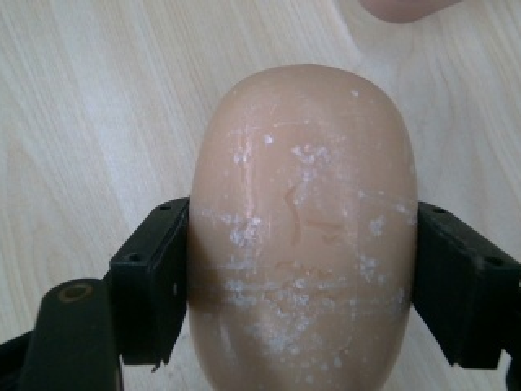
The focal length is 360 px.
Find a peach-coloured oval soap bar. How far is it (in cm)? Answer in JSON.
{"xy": [303, 199], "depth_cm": 7.3}
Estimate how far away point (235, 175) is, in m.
0.076
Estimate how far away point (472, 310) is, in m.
0.066
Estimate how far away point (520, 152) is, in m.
0.152
